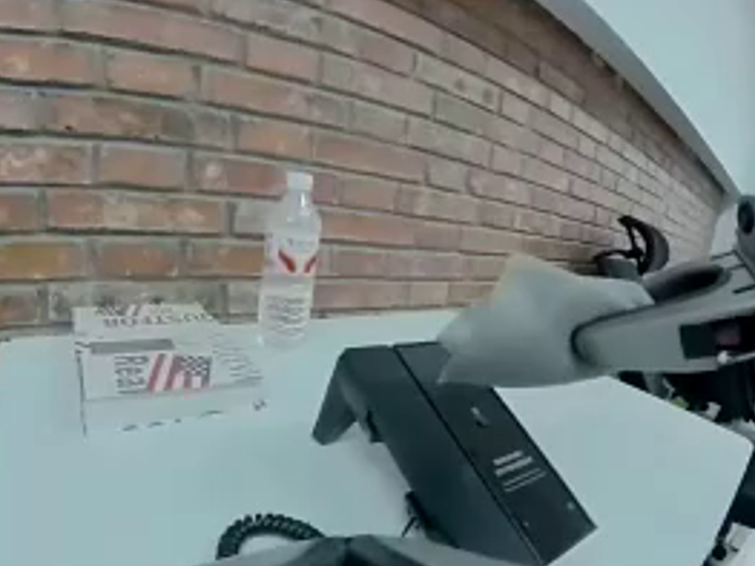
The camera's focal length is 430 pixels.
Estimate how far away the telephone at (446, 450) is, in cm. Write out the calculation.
True span ≈ 19.9 cm
Edges: (339, 358), (564, 550)
Span in the image = √((564 − 339)² + (550 − 358)²) = 296 px
Distance = focal length × true span ÷ span in the image = 430 × 19.9 ÷ 296 = 28.9 cm
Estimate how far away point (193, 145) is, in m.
0.534
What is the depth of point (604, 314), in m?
0.223
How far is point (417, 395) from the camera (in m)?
0.305
